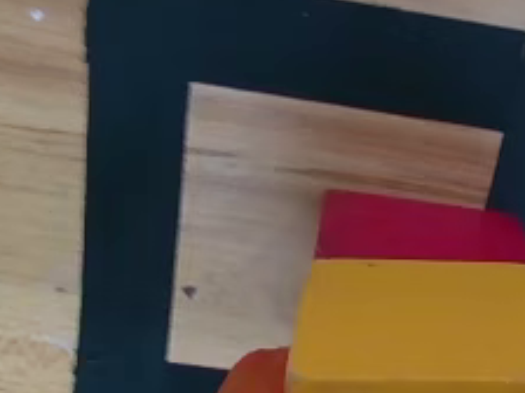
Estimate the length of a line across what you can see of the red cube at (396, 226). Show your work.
Physical span ~ 4.1 cm
Edge pixels: (320, 224), (524, 230)
Apparent span = sqrt((524 - 320)**2 + (230 - 224)**2) = 204 px
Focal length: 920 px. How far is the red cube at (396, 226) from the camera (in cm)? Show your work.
Distance = focal length * physical span / apparent span = 920 * 4.1 / 204 = 18.5 cm
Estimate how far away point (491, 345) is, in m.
0.13
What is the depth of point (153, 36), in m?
0.17
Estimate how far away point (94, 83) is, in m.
0.18
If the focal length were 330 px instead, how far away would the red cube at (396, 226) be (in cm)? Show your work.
Distance = focal length * physical span / apparent span = 330 * 4.1 / 204 = 6.6 cm
